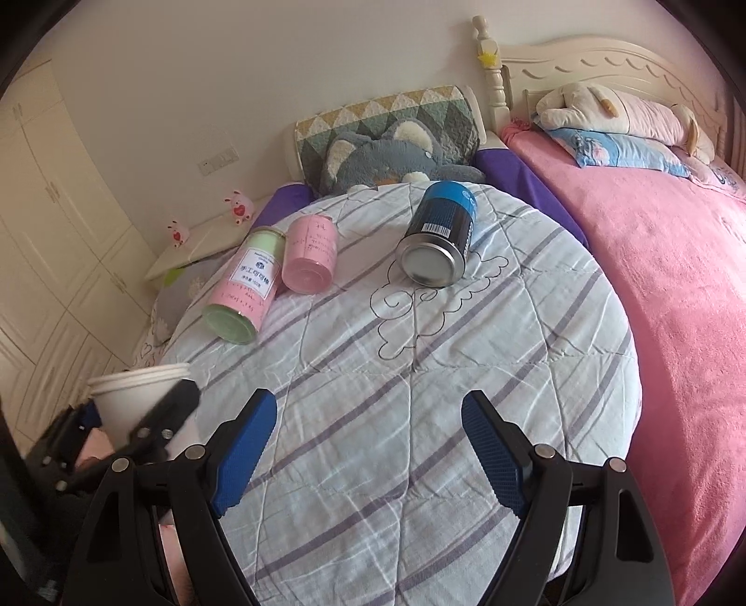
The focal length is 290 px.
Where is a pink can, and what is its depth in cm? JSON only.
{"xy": [309, 257], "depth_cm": 27.9}
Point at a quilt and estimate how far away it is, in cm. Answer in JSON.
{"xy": [419, 373], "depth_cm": 21.7}
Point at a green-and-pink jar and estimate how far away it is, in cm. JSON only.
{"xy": [243, 289], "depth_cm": 27.0}
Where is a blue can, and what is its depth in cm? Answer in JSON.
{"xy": [441, 232], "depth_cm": 22.9}
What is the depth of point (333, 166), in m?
0.877
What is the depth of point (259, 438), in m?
0.095
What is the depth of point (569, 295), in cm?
21.3
